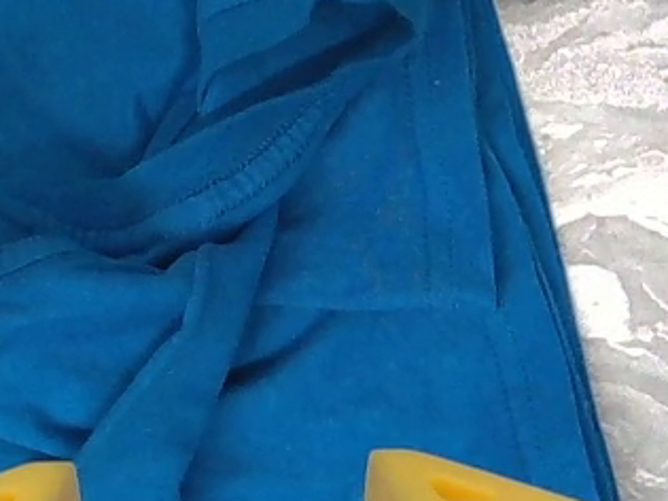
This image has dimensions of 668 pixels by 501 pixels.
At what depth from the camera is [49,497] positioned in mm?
80

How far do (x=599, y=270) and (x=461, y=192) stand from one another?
0.147 feet

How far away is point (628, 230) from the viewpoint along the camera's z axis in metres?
0.24

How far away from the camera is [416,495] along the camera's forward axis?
0.08 m

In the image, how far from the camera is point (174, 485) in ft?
0.75

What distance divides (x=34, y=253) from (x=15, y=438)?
0.05 metres

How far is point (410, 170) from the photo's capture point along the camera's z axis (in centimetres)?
23.4

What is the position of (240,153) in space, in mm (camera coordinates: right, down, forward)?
(-25, -26, 222)

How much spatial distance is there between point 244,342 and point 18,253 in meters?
0.08

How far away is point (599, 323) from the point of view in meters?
0.24

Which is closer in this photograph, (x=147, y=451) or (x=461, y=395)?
(x=147, y=451)

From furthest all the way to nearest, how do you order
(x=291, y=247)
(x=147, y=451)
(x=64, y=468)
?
1. (x=291, y=247)
2. (x=147, y=451)
3. (x=64, y=468)

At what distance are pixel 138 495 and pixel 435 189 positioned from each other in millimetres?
115

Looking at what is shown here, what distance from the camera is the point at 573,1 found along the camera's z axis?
23.8 cm

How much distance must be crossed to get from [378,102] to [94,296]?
0.10 m

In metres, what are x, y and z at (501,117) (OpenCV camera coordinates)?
(0.045, -0.037, 0.234)

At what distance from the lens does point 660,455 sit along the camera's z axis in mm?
241

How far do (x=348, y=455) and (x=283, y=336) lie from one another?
3.9 centimetres

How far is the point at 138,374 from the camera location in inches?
8.30

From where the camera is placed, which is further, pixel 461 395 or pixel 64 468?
pixel 461 395

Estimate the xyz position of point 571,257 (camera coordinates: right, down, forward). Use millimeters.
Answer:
(65, 1, 242)

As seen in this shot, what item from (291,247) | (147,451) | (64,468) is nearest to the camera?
(64,468)
